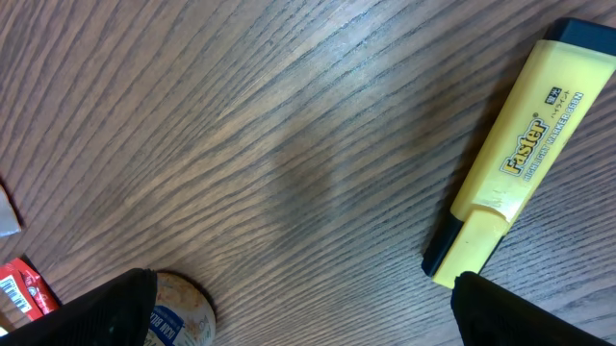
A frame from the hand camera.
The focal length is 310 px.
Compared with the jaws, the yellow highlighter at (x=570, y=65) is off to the right.
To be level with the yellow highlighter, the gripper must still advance 40 millimeters.
